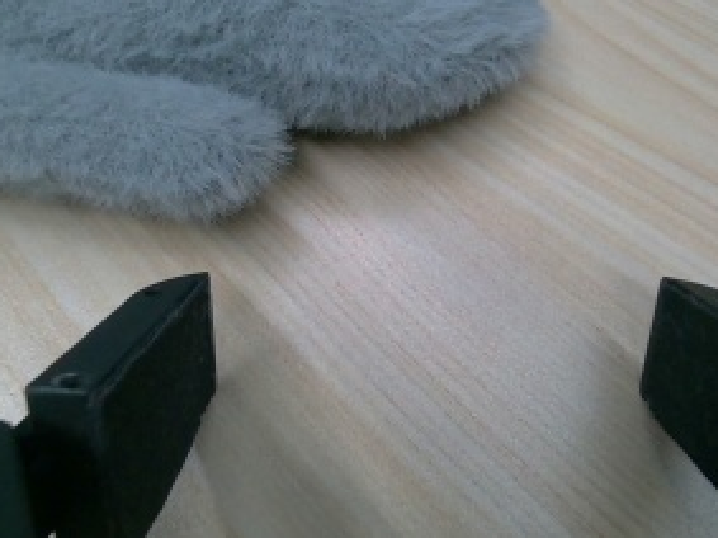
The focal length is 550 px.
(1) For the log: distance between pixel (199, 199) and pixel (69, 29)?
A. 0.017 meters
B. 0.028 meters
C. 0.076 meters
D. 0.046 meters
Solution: D.
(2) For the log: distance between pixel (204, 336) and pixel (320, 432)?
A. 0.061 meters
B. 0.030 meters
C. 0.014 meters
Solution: B.
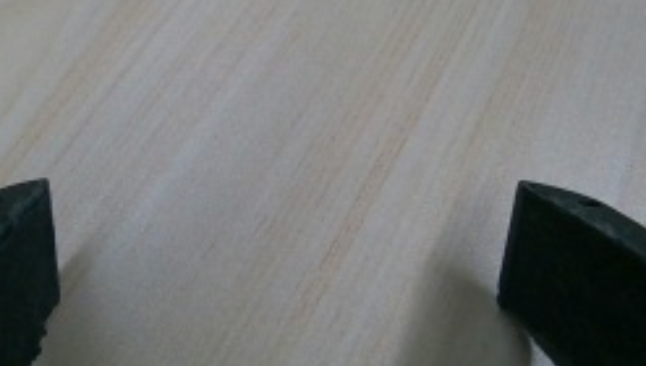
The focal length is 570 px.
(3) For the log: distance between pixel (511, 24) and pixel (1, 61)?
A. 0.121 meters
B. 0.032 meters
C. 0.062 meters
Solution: A.
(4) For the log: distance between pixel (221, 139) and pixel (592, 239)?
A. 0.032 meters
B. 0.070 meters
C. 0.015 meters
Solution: B.
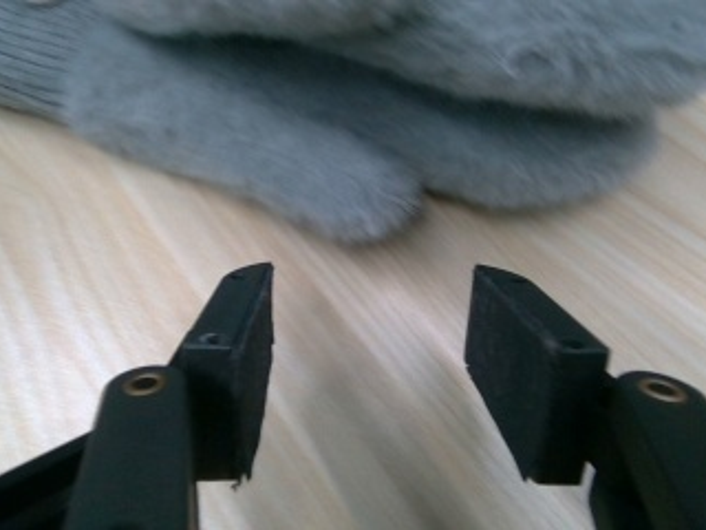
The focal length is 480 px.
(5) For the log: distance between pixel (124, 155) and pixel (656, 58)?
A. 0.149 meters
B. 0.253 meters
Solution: A.
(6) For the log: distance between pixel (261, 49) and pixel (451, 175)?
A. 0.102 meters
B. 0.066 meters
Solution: B.
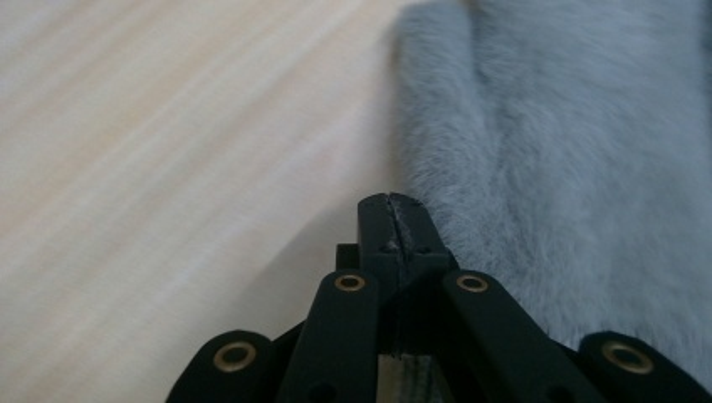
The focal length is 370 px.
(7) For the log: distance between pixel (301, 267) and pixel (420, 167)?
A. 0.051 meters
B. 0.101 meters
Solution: A.
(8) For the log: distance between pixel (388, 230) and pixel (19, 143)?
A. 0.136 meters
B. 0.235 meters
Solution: A.
